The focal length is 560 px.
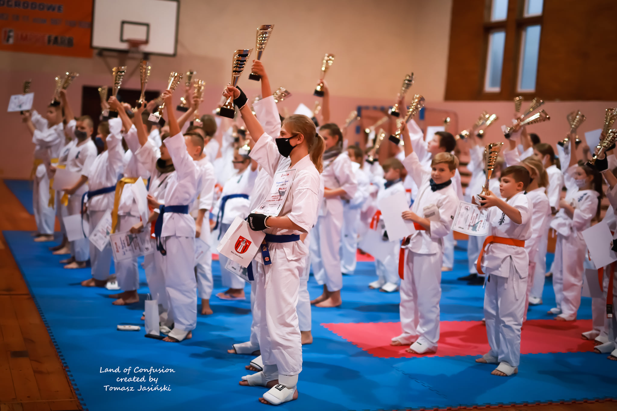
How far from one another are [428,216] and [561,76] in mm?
8527

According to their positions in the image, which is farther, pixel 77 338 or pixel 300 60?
pixel 300 60

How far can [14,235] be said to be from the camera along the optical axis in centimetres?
783

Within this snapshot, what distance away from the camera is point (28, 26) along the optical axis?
1240 cm

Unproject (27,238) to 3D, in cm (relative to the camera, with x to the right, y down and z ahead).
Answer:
(-388, 46, 773)

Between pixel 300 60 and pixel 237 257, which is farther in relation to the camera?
pixel 300 60

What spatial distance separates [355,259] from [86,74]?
8.80 meters

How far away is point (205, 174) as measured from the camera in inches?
183

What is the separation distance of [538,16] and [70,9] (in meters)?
10.2

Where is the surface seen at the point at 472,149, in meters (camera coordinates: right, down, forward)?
(2.24, -0.76, 7.67)

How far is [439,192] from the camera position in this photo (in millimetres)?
4289

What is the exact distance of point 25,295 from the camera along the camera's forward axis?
16.8ft

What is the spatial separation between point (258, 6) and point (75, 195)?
9146 mm

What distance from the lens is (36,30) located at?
12477 millimetres

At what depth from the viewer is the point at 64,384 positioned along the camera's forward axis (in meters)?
3.26

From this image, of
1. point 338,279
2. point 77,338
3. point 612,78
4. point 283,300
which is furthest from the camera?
point 612,78

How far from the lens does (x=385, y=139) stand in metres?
14.5

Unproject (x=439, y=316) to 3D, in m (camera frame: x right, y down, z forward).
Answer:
(1.14, 0.97, 4.89)

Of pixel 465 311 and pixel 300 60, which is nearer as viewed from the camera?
pixel 465 311

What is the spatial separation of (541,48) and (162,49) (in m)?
8.32

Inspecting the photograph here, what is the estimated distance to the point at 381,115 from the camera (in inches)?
596

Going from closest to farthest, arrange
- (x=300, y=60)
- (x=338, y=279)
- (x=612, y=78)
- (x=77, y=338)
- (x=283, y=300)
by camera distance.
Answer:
(x=283, y=300) → (x=77, y=338) → (x=338, y=279) → (x=612, y=78) → (x=300, y=60)

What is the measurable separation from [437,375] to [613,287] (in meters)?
1.75
